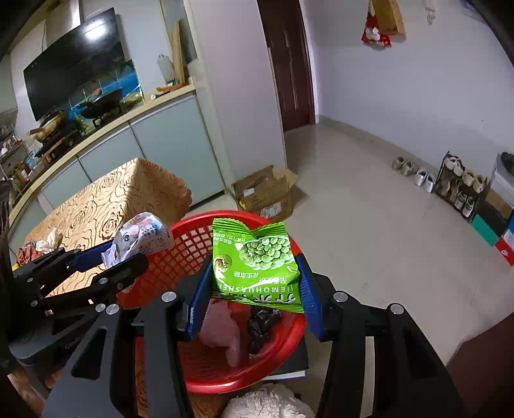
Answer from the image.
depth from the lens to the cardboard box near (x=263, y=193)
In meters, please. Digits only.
0.958
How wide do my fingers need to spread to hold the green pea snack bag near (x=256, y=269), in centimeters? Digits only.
4.5
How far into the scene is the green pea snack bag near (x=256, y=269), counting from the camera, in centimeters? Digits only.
10.1
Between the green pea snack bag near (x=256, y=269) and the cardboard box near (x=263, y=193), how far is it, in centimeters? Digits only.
86.5
